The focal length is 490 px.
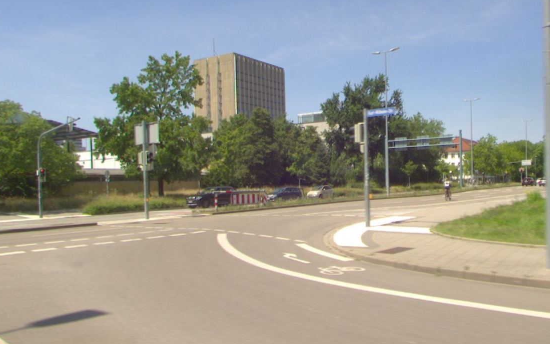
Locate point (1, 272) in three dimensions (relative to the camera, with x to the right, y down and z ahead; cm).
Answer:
(-489, 175, 931)

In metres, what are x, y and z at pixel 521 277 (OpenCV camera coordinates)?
(3.89, 1.61, 7.35)

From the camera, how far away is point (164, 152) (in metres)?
47.8

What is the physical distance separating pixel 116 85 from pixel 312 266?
147 feet

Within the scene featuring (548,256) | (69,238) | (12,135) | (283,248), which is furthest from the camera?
(12,135)

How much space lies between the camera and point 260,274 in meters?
8.70

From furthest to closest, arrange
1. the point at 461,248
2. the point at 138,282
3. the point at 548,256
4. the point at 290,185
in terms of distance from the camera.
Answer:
the point at 290,185 → the point at 461,248 → the point at 548,256 → the point at 138,282

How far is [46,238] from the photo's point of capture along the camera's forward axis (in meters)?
15.3

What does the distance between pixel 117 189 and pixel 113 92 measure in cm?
1170

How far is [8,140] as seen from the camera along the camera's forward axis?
35937 millimetres

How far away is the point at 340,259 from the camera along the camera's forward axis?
10.2 meters

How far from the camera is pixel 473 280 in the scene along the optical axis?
7839mm

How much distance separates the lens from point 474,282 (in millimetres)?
7582

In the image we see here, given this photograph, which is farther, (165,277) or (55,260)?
(55,260)

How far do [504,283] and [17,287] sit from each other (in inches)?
301

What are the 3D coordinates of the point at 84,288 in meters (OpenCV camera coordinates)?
(-2.90, 1.72, 7.80)

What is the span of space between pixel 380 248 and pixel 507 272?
3.61 meters

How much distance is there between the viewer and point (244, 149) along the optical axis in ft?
200

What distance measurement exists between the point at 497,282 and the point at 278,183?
60.9 meters

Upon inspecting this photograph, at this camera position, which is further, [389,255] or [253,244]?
[253,244]

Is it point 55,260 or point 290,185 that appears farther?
point 290,185

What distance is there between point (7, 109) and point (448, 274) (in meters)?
38.6

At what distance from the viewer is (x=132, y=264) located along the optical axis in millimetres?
9965
